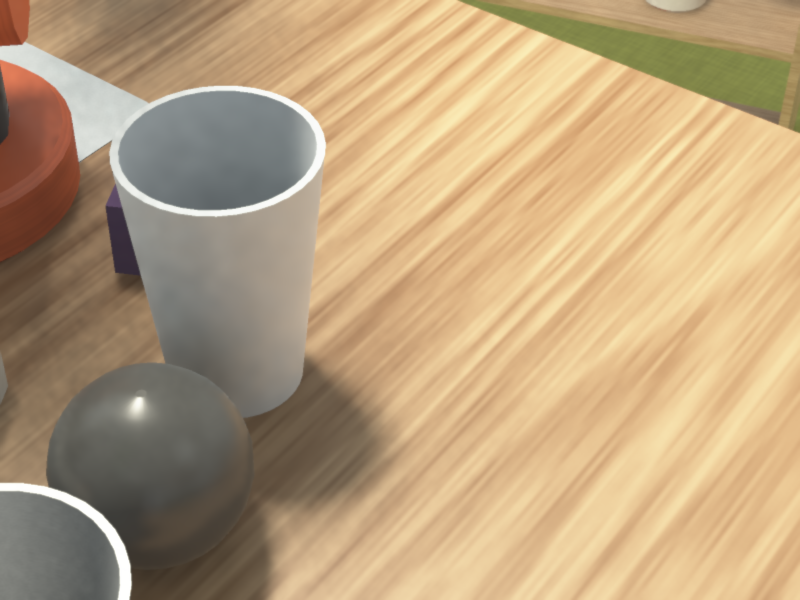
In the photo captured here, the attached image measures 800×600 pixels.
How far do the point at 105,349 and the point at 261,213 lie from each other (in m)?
0.139

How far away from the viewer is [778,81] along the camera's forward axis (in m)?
2.122

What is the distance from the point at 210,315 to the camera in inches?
23.06

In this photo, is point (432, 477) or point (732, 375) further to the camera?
point (732, 375)

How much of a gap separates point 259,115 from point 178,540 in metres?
0.165

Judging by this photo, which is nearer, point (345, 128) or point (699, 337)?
point (699, 337)

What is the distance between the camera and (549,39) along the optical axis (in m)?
0.831

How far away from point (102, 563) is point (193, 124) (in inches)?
7.23

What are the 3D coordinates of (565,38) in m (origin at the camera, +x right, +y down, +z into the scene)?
(0.226, -0.357, 2.193)

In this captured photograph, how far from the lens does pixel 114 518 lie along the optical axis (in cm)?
53.2

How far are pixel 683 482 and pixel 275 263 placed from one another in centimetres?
17.6

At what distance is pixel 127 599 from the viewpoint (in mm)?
473

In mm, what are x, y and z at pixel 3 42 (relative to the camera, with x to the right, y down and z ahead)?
(-159, -103, 646)

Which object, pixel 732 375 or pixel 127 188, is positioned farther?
pixel 732 375

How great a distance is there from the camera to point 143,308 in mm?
678

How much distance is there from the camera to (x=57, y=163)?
0.699m

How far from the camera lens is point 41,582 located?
1.718 ft
